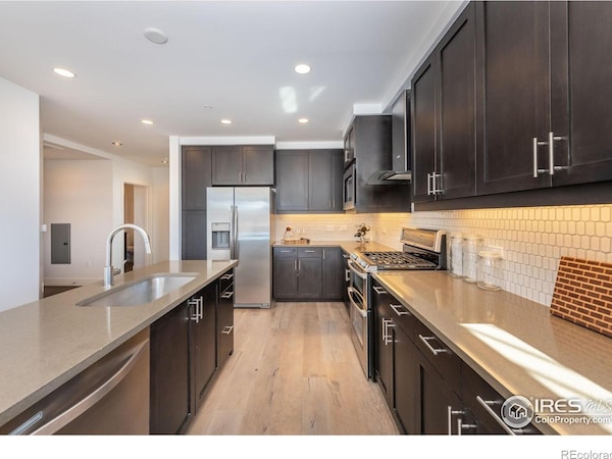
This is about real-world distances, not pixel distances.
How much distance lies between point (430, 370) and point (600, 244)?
32.0 inches

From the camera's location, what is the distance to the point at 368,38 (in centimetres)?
205

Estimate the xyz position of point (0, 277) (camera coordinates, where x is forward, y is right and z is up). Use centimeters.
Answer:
(256, -290, -46)

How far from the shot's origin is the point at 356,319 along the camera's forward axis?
8.79 feet

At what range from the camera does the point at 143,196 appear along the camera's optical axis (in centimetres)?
699

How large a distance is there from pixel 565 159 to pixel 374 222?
12.7 ft

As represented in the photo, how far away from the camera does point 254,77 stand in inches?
101

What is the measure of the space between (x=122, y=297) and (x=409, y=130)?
2.39 metres

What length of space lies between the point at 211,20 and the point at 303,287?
358 centimetres

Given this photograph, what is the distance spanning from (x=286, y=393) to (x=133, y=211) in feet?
23.1

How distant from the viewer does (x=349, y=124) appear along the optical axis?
3.69 m

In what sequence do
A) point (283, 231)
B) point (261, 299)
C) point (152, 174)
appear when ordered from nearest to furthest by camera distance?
1. point (261, 299)
2. point (283, 231)
3. point (152, 174)

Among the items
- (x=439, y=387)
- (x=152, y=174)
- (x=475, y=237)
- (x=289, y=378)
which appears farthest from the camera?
(x=152, y=174)

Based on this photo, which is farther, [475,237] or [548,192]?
[475,237]

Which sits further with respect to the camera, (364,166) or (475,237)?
(364,166)

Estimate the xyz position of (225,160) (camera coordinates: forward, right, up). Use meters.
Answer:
(4.45, -1.30, 1.11)

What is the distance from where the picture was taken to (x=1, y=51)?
213 centimetres

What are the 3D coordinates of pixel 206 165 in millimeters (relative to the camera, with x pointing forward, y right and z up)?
(4451, -1618, 1035)

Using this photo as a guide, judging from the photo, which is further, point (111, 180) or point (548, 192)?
point (111, 180)

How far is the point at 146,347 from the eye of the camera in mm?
1207

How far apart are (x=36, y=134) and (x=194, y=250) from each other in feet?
7.59

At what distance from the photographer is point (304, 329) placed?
3.38 metres

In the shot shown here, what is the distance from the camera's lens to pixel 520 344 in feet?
3.00
